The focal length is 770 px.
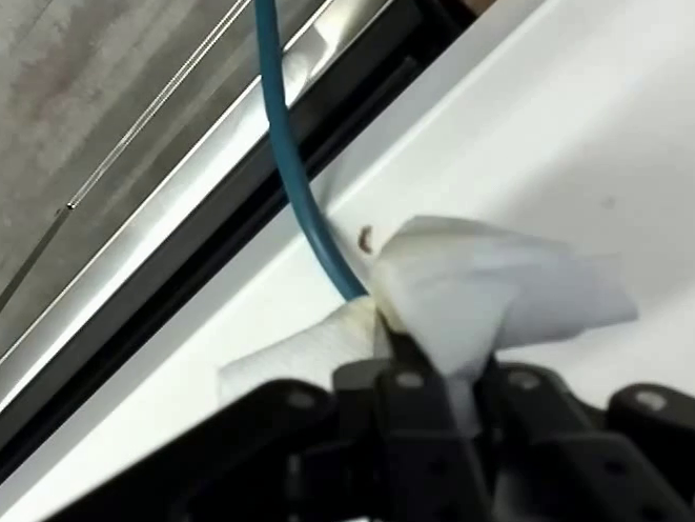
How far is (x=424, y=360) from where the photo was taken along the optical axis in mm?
140

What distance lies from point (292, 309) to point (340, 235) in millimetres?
37

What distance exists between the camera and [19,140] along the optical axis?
1.189 m

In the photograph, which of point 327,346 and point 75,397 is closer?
point 327,346

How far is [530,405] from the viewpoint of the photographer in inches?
4.84

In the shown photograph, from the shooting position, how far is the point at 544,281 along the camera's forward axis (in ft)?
0.559

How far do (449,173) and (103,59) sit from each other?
984 millimetres

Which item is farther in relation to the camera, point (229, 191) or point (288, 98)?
point (229, 191)

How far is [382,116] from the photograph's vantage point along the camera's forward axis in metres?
0.294

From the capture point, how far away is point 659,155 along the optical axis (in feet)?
0.894

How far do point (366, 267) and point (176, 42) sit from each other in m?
0.932

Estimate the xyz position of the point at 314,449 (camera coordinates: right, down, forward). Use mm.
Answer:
(-5, 29, 118)

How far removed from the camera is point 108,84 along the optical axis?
1.150m

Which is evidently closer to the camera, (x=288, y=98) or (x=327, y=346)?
(x=327, y=346)

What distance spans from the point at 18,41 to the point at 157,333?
37.15 inches

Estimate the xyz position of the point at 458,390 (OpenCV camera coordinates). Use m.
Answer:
(0.020, 0.023, 0.141)

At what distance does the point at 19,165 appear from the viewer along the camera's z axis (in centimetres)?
120.9

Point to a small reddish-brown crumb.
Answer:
(366, 238)

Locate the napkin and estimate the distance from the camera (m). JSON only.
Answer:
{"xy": [494, 284], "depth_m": 0.168}
